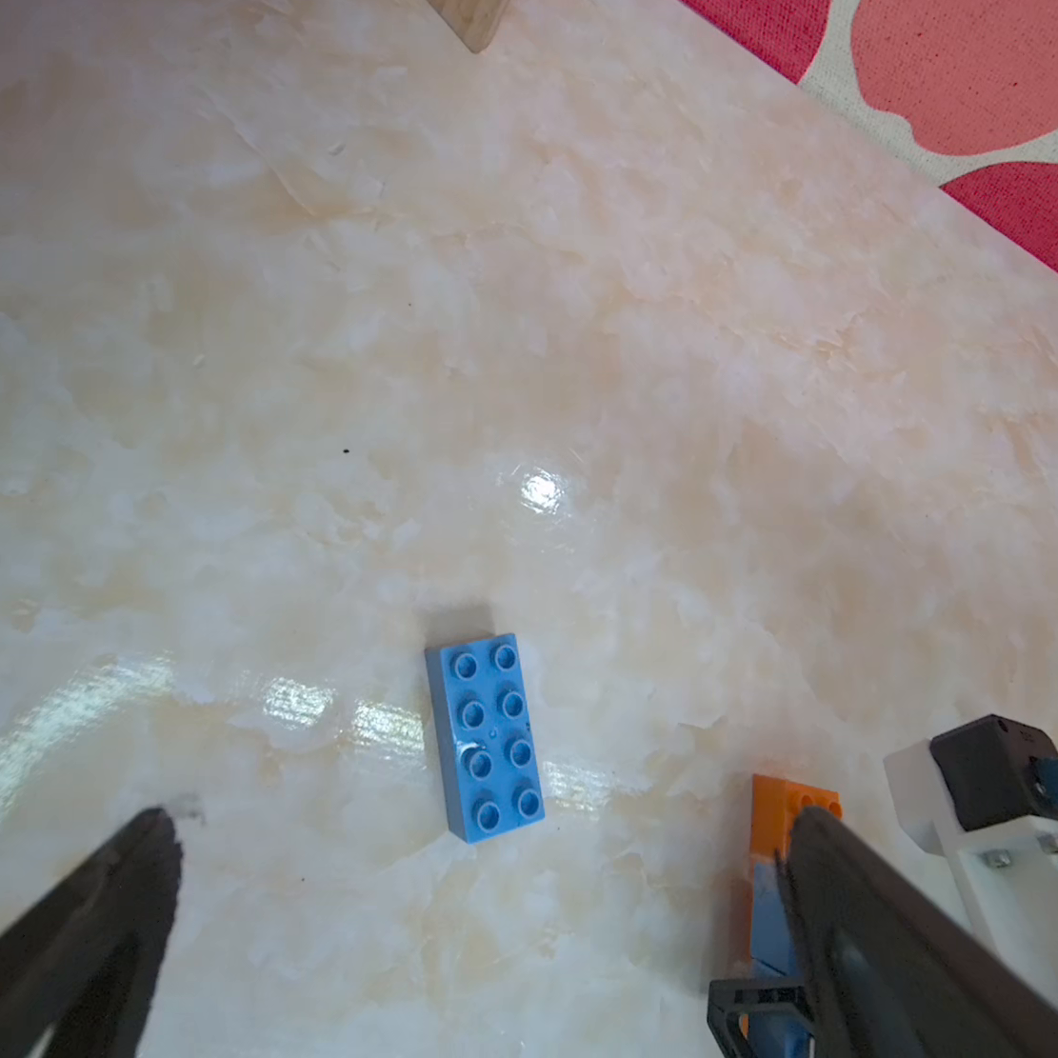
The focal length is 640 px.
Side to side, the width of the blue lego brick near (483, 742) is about 3.5cm.
